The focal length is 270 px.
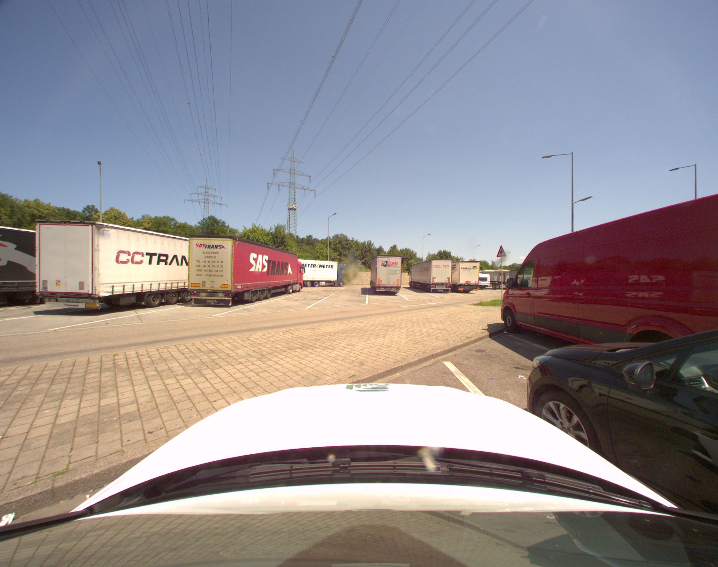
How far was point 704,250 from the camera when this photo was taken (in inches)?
125

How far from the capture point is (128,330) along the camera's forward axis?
878 cm

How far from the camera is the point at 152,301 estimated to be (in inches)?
575

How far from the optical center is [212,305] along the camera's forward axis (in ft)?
52.9

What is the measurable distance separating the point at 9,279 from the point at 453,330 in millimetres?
21199

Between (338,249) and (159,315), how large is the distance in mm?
44730

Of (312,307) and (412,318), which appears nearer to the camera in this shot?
(412,318)

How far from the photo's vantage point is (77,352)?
5.73 m

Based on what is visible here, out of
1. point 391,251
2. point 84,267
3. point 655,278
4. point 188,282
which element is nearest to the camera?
point 655,278

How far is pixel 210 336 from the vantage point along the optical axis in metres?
7.32

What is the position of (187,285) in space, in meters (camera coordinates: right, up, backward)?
(-11.30, -0.22, -17.22)

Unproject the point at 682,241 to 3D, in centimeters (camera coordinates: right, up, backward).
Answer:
(403, 51, -341)

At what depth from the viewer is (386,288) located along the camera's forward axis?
27008 mm

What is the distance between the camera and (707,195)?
10.4 ft

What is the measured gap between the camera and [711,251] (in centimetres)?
308

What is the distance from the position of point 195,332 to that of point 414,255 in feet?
224

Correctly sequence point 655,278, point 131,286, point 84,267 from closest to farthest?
point 655,278 → point 84,267 → point 131,286

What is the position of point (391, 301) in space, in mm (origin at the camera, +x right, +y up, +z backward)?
(2179, -1508, -21162)

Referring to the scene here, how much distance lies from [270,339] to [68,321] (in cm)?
1022

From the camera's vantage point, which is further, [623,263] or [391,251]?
[391,251]

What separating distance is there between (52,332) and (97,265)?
13.9ft

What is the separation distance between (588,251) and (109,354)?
9192mm

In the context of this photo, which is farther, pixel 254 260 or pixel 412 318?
pixel 254 260
